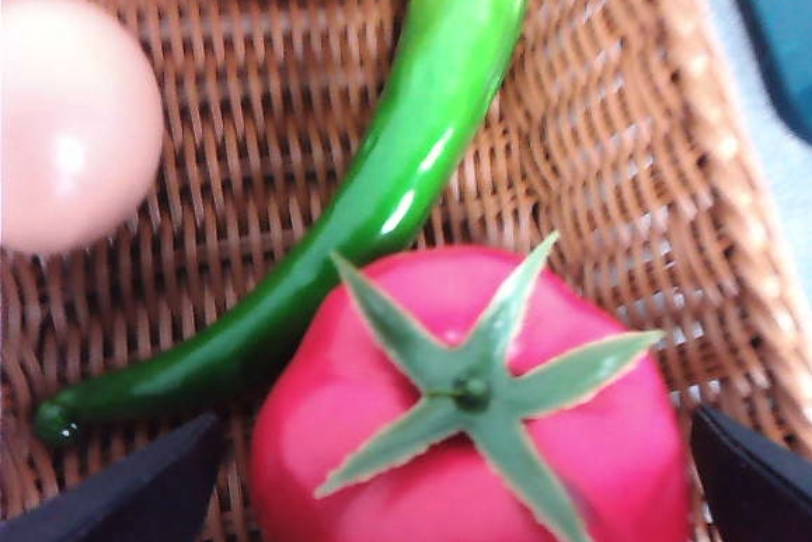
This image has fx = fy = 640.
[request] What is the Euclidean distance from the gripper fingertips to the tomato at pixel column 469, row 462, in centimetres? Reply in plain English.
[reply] Distance from the claw tips to the tomato at pixel column 469, row 462 is estimated at 2.7 centimetres.
